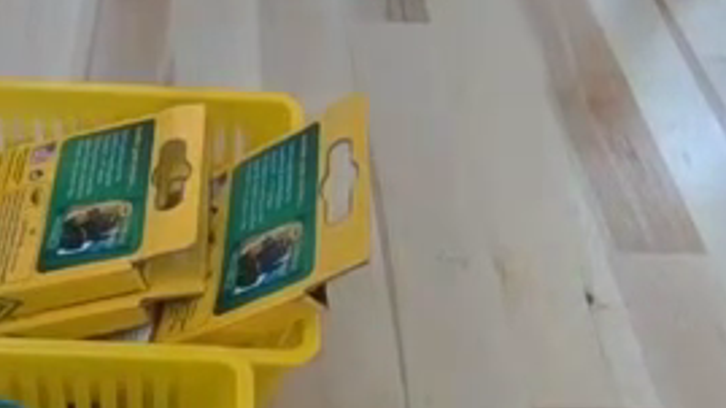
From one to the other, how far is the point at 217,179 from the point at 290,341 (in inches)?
2.88

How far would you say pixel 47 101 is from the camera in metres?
0.293

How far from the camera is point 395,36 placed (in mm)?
449

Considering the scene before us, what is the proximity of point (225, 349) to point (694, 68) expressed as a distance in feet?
1.084

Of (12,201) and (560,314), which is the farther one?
(560,314)

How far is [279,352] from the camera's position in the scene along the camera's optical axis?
22.8 cm

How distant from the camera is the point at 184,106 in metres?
0.293

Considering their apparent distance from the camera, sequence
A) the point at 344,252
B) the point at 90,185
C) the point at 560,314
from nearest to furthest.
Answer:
the point at 344,252, the point at 90,185, the point at 560,314

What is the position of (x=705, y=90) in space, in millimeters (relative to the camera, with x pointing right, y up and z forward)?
(163, 53, 455)

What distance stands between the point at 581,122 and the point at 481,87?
0.157 ft

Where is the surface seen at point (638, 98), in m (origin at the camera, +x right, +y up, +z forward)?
(0.128, 0.048, 0.442)

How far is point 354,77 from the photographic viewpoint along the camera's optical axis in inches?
16.53

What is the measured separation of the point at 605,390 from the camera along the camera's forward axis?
311 mm

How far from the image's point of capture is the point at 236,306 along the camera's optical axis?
0.235 meters

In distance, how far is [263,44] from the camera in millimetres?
429

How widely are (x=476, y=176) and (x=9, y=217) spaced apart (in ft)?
0.642

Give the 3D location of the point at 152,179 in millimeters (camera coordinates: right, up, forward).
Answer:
(-66, 8, 269)

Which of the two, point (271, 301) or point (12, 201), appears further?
point (12, 201)

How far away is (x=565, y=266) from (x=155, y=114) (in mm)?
168

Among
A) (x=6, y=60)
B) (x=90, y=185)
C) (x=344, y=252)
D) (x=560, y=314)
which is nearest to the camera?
(x=344, y=252)

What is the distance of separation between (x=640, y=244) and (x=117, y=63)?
240 millimetres

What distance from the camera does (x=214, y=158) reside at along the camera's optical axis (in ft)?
0.977

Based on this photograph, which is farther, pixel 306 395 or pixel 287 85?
pixel 287 85
